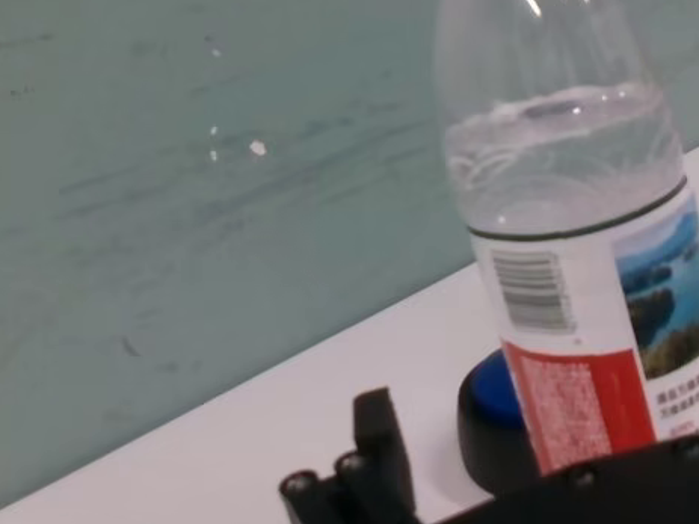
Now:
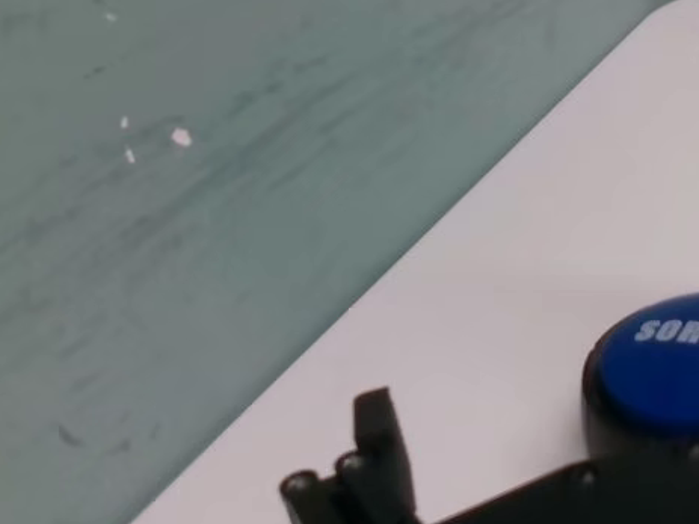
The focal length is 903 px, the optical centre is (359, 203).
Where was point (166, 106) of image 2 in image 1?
[250, 123]
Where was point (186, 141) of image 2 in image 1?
[261, 151]
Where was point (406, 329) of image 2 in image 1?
[411, 333]
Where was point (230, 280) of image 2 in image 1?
[280, 264]
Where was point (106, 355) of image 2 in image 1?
[169, 296]
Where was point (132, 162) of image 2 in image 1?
[214, 160]
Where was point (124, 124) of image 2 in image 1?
[213, 131]
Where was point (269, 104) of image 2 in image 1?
[339, 135]
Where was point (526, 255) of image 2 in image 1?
hidden
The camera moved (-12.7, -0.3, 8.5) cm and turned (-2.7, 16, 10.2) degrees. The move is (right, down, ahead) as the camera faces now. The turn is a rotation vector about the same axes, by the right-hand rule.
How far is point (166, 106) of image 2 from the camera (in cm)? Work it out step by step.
Match in image 1: (250, 123)
Lens distortion: small
Corrected for the turn = (250, 123) rotated by (2.7, -16, -10.2) degrees = (-40, 118)
Parallax in x = -40 - 166 = -206 px
Pixels from centre = -40 - 359 = -399 px
Depth = (focal length * move right - pixels from centre * move ahead) / parallax = (903 * (-12.7) - (-399) * 8.5) / (-206) = (-11468.1 - (-3391.5)) / (-206) = -8076.6 / (-206) = 39.2 cm
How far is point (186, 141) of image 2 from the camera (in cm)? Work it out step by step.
Match in image 1: (261, 151)
Lens distortion: small
Corrected for the turn = (261, 151) rotated by (2.7, -16, -10.2) degrees = (-21, 146)
Parallax in x = -21 - 186 = -207 px
Pixels from centre = -21 - 359 = -380 px
Depth = (focal length * move right - pixels from centre * move ahead) / parallax = (903 * (-12.7) - (-380) * 8.5) / (-207) = (-11468.1 - (-3230)) / (-207) = -8238.1 / (-207) = 39.8 cm
